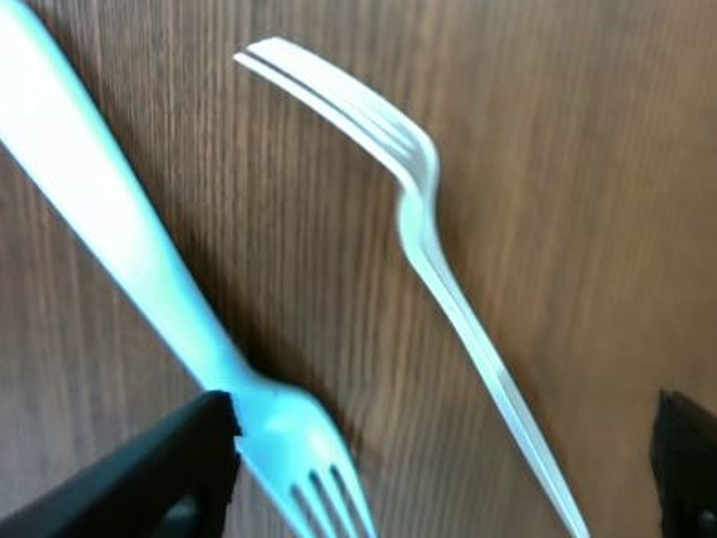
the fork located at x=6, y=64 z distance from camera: 12.4 cm.
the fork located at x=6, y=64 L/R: Left.
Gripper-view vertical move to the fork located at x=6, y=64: Up.
